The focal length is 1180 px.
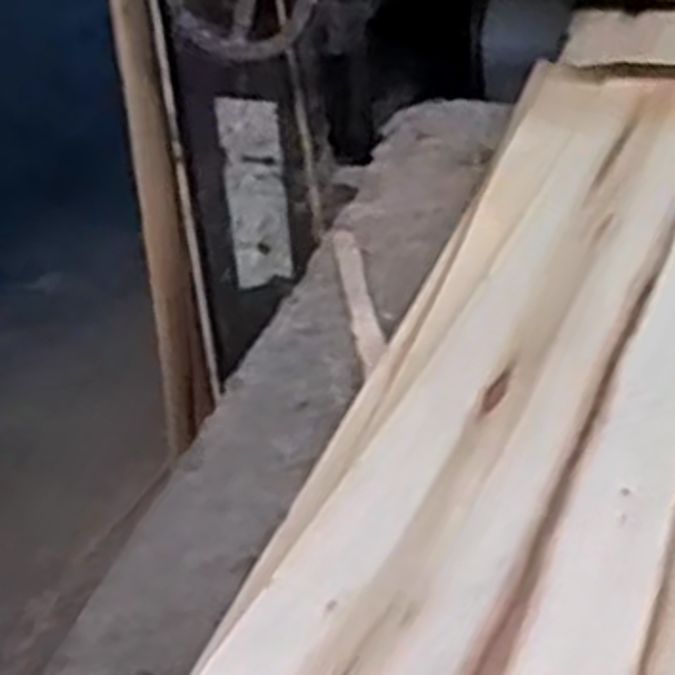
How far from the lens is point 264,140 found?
4.344 ft

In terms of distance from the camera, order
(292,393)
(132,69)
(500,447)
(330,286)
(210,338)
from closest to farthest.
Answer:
1. (500,447)
2. (292,393)
3. (330,286)
4. (132,69)
5. (210,338)

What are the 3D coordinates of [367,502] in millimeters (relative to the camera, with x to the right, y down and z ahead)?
(19, 106, 756)

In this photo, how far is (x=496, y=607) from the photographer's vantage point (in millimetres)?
680

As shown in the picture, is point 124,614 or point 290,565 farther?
point 124,614

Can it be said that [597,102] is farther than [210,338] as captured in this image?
No

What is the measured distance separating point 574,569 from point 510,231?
0.402 meters

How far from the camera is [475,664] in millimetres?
640

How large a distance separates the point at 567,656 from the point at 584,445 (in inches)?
7.63

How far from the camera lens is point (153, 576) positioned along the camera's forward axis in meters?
0.837

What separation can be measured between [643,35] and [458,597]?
0.788m

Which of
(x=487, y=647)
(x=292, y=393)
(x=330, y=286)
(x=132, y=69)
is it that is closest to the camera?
(x=487, y=647)

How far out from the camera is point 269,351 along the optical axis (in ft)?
3.418

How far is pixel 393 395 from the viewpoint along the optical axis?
892mm

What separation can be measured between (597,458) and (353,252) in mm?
429

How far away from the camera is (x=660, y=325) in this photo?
91.8 centimetres

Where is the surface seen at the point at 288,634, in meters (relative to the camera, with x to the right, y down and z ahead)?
(-0.027, 0.163, 0.648)

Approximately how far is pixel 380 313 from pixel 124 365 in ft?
5.142

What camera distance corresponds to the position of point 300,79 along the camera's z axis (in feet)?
4.098

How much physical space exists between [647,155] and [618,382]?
0.325 metres

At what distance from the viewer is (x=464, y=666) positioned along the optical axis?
638 millimetres

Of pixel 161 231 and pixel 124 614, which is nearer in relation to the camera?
pixel 124 614

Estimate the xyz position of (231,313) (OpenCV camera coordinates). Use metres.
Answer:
(-0.132, -0.030, 1.472)
